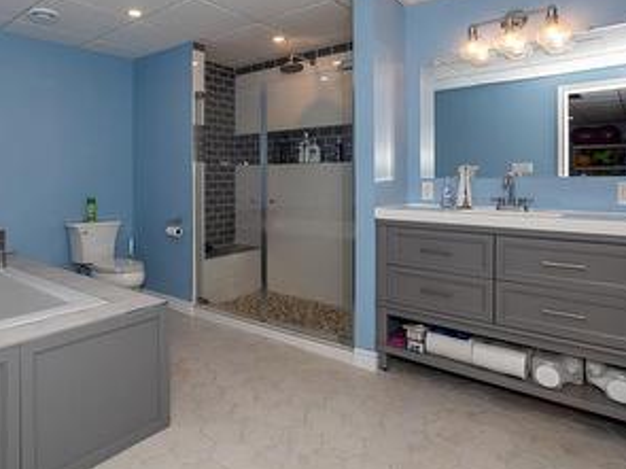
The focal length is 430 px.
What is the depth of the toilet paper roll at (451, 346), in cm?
237.2
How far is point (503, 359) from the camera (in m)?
2.200
